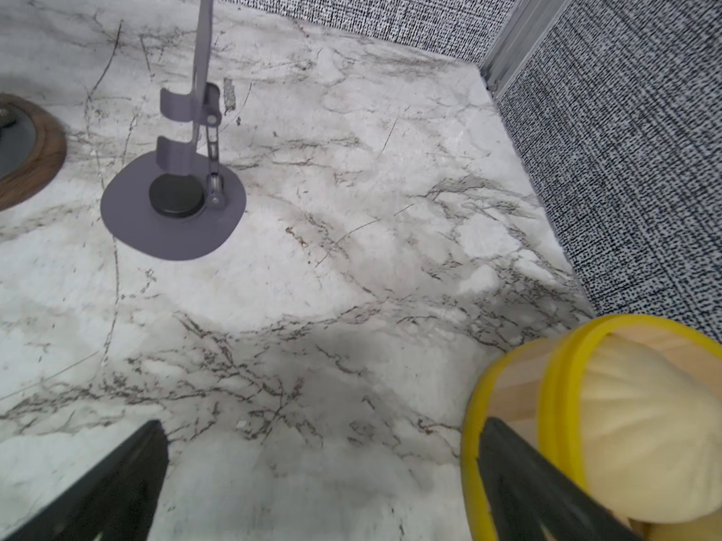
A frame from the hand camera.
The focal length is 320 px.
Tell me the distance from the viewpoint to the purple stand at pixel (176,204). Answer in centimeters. About 18.4 centimeters.
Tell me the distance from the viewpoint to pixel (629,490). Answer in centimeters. Approximately 14.6 centimeters.
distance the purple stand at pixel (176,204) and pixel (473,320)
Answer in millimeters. roughly 209 millimeters
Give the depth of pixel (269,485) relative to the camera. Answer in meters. I'd estimate 0.145 meters.
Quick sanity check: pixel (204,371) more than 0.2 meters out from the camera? no
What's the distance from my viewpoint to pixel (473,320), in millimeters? Maybe 229 millimeters.
